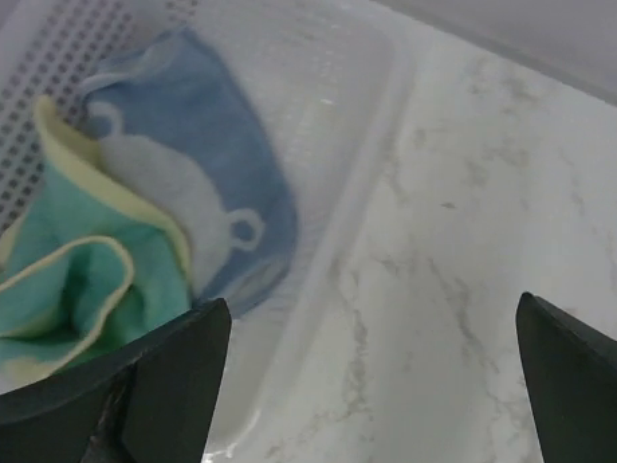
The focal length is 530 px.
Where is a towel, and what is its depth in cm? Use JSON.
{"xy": [176, 129], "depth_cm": 42.9}
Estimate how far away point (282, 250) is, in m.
0.411
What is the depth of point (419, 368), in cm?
46.0
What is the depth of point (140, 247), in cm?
38.4
